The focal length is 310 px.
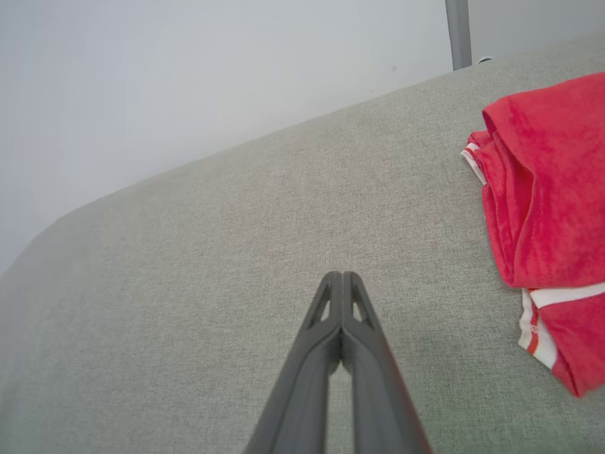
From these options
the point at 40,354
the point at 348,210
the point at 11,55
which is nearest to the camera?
the point at 348,210

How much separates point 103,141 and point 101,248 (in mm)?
436

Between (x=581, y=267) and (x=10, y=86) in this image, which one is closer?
(x=581, y=267)

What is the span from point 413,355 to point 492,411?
45 mm

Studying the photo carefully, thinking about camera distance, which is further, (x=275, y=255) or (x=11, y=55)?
(x=11, y=55)

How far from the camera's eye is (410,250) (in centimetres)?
20.9

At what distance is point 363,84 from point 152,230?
0.45m

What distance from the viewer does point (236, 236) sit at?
0.30 m

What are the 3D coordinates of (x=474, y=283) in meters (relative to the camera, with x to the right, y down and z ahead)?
(0.103, 0.034, 0.176)

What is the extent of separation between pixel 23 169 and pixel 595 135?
1098 mm

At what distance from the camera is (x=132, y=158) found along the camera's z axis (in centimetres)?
77.4

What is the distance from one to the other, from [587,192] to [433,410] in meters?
0.14

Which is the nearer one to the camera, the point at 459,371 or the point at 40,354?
the point at 459,371

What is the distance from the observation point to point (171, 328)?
266 mm

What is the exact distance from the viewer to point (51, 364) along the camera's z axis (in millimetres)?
317

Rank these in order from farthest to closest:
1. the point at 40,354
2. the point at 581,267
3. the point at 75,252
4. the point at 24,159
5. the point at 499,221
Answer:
the point at 24,159 → the point at 75,252 → the point at 40,354 → the point at 499,221 → the point at 581,267

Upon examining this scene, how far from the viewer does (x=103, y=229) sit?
47.2cm

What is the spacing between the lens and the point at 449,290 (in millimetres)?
181

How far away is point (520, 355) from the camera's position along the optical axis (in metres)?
0.14

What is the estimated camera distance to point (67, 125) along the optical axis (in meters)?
0.73

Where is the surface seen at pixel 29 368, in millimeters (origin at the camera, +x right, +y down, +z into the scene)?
(-276, 143, 332)

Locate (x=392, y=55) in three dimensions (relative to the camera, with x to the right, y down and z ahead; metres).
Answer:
(0.162, -0.310, 0.540)

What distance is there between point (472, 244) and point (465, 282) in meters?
0.03
